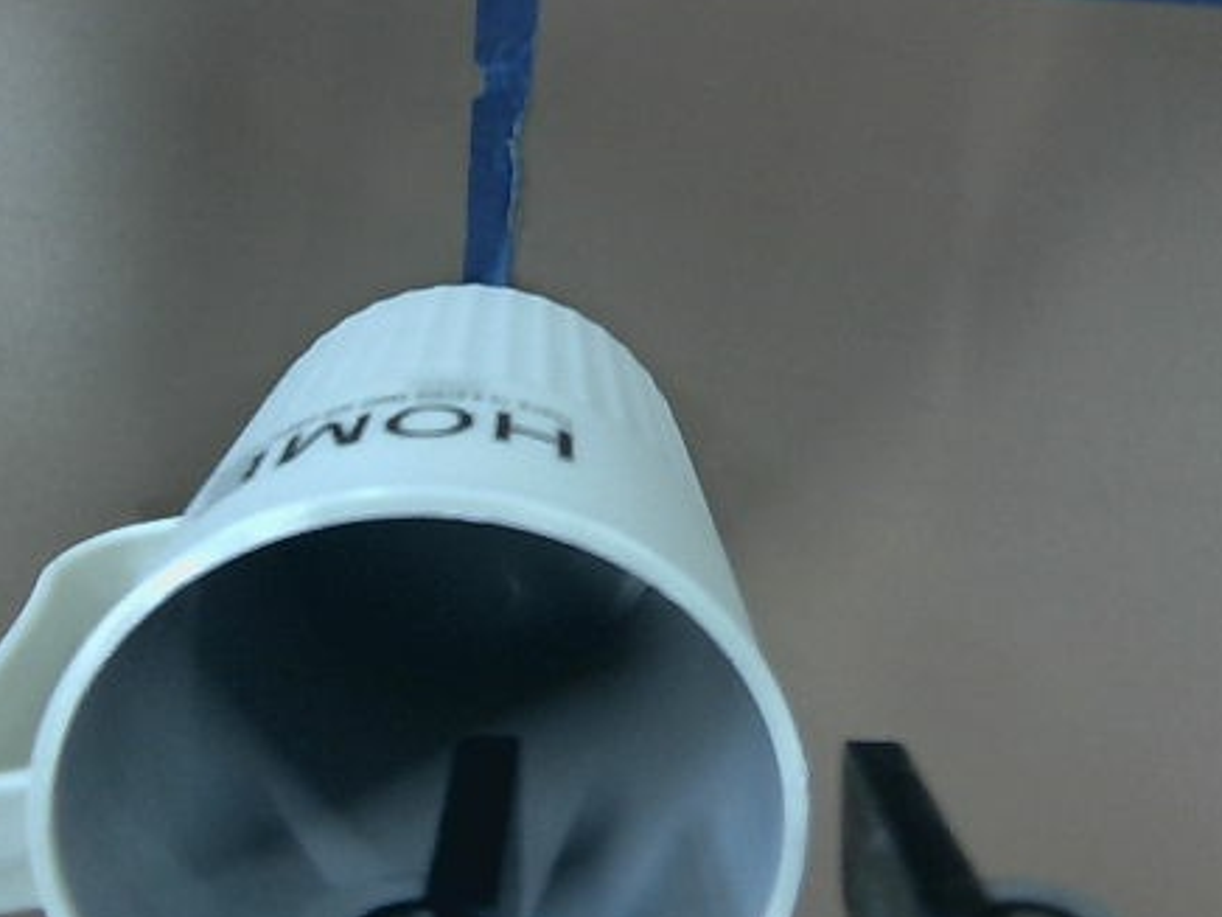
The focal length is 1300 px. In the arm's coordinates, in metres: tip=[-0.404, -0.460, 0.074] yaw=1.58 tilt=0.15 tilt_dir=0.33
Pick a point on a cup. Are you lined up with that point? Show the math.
Cup: pixel (452, 539)
Going straight down, the gripper lands at: (675, 809)
Error right in the picture: about -0.031 m
Error up in the picture: about 0.009 m
Picture right, in the arm's axes = (cos(yaw), sin(yaw)) = (cos(1.58), sin(1.58)) = (-0.009, 1.000)
Picture up, in the arm's axes = (-sin(yaw), cos(yaw)) = (-1.000, -0.009)
Move = error right * picture right + error up * picture up = -0.031 * (-0.009, 1.000) + 0.009 * (-1.000, -0.009) = (-0.009, -0.031) m
Goal = tip + move = (-0.404, -0.460) + (-0.009, -0.031) = (-0.413, -0.491) m
Distance to move = sqrt((-0.009)^2 + (-0.031)^2) = 0.032 m
Lined up (within 0.02 m)? 0.032 >= 0.02, so no
